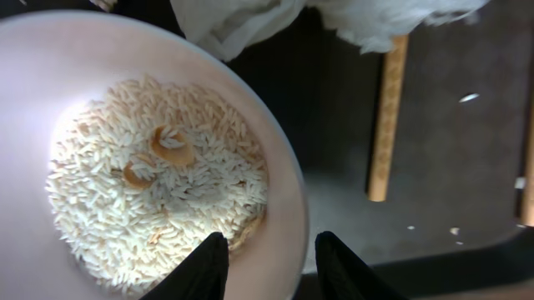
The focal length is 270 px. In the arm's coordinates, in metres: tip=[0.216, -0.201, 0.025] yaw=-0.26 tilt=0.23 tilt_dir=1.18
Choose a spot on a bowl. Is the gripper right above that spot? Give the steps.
Bowl: pixel (50, 83)
Spot straight below the gripper: (265, 221)
Offset right in the picture ≈ -0.075 m
Offset up in the picture ≈ 0.056 m
Picture right, in the arm's axes = (cos(yaw), sin(yaw)) = (cos(-0.26), sin(-0.26)) = (0.966, -0.257)
Picture up, in the arm's axes = (-sin(yaw), cos(yaw)) = (0.257, 0.966)
Move = offset right × picture right + offset up × picture up = -0.075 × (0.966, -0.257) + 0.056 × (0.257, 0.966) = (-0.058, 0.073) m
Target = tip + move = (0.216, -0.201) + (-0.058, 0.073) = (0.158, -0.128) m
Length of the move = √((-0.058)² + 0.073²) = 0.093 m
Lined up (within 0.02 m)? 0.093 ≥ 0.02, so no
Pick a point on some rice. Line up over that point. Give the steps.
Rice: pixel (158, 200)
Spot straight below the gripper: (265, 221)
Offset right in the picture ≈ -0.043 m
Offset up in the picture ≈ 0.009 m
Picture right, in the arm's axes = (cos(yaw), sin(yaw)) = (cos(-0.26), sin(-0.26)) = (0.966, -0.257)
Picture up, in the arm's axes = (-sin(yaw), cos(yaw)) = (0.257, 0.966)
Move = offset right × picture right + offset up × picture up = -0.043 × (0.966, -0.257) + 0.009 × (0.257, 0.966) = (-0.039, 0.020) m
Target = tip + move = (0.216, -0.201) + (-0.039, 0.020) = (0.177, -0.181) m
Length of the move = √((-0.039)² + 0.020²) = 0.044 m
Lined up before moving (within 0.02 m)? 0.044 ≥ 0.02, so no
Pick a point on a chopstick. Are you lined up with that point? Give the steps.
Chopstick: pixel (385, 117)
Spot straight below the gripper: (265, 221)
Offset right in the picture ≈ 0.051 m
Offset up in the picture ≈ 0.044 m
Picture right, in the arm's axes = (cos(yaw), sin(yaw)) = (cos(-0.26), sin(-0.26)) = (0.966, -0.257)
Picture up, in the arm's axes = (-sin(yaw), cos(yaw)) = (0.257, 0.966)
Move = offset right × picture right + offset up × picture up = 0.051 × (0.966, -0.257) + 0.044 × (0.257, 0.966) = (0.061, 0.029) m
Target = tip + move = (0.216, -0.201) + (0.061, 0.029) = (0.277, -0.172) m
Length of the move = √(0.061² + 0.029²) = 0.068 m
Lined up (within 0.02 m)? 0.068 ≥ 0.02, so no
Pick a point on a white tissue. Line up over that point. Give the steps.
White tissue: pixel (250, 21)
Spot straight below the gripper: (265, 221)
Offset right in the picture ≈ -0.005 m
Offset up in the picture ≈ 0.077 m
Picture right, in the arm's axes = (cos(yaw), sin(yaw)) = (cos(-0.26), sin(-0.26)) = (0.966, -0.257)
Picture up, in the arm's axes = (-sin(yaw), cos(yaw)) = (0.257, 0.966)
Move = offset right × picture right + offset up × picture up = -0.005 × (0.966, -0.257) + 0.077 × (0.257, 0.966) = (0.015, 0.076) m
Target = tip + move = (0.216, -0.201) + (0.015, 0.076) = (0.231, -0.125) m
Length of the move = √(0.015² + 0.076²) = 0.077 m
Lined up before moving (within 0.02 m)? 0.077 ≥ 0.02, so no
